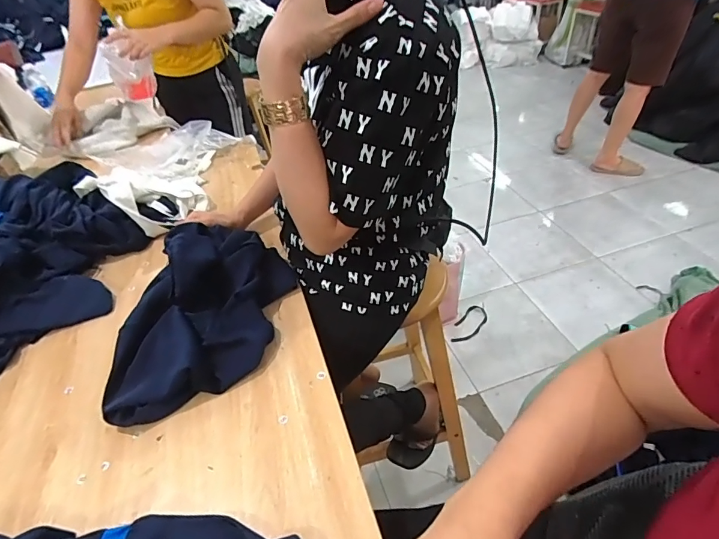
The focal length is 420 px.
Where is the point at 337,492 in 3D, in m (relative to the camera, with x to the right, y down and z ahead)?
(-0.024, 0.240, 0.456)

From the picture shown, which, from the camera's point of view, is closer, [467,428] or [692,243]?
[467,428]

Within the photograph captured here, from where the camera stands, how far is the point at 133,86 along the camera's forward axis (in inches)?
50.10

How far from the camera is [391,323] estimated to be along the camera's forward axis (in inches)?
27.23

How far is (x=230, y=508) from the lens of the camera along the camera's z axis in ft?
1.475

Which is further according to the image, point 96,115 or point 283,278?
point 96,115

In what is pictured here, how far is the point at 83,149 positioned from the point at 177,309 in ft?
3.260

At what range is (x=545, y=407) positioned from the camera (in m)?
0.322

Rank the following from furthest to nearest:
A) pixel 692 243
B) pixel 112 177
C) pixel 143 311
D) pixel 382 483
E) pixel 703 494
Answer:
pixel 692 243 → pixel 382 483 → pixel 112 177 → pixel 143 311 → pixel 703 494

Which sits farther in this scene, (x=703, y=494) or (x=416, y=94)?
(x=416, y=94)

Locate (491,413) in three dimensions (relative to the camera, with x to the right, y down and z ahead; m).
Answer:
(0.422, 0.461, 1.354)

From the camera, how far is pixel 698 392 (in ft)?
0.833

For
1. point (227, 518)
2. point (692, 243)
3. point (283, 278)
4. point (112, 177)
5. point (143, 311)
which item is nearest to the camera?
point (227, 518)

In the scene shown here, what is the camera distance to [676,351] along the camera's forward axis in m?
0.270

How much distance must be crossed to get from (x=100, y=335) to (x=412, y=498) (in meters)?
0.927

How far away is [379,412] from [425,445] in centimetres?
22.1

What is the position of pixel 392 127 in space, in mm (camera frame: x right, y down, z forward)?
(36, -155, 464)

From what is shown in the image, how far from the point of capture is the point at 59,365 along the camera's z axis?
2.074ft

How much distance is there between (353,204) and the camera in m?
0.491

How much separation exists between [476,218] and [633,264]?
0.723 meters

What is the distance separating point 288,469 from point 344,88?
1.408 feet

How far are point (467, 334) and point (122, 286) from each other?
3.903 ft

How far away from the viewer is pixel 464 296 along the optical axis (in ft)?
5.676
